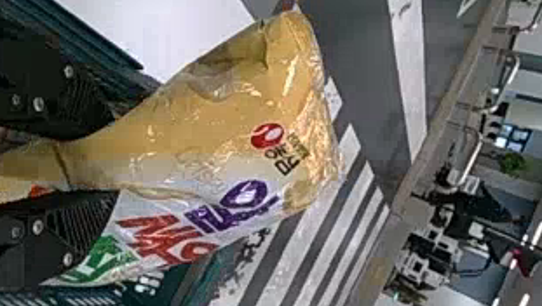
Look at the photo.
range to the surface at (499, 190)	12.77 m
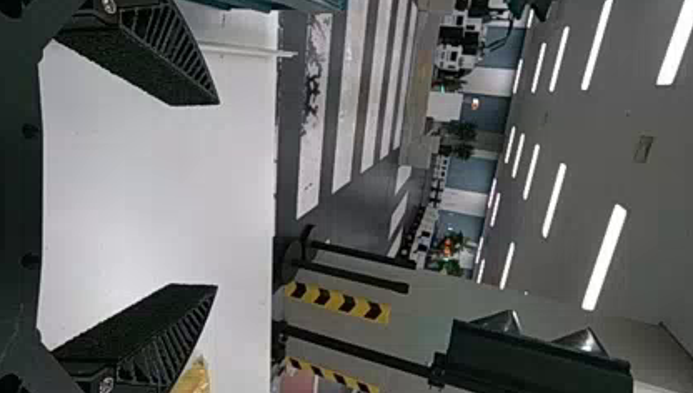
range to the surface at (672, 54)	3.16 m
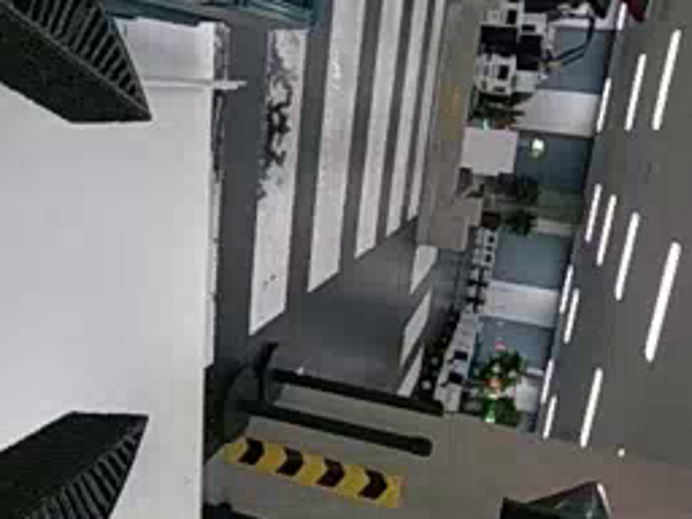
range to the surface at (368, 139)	4.05 m
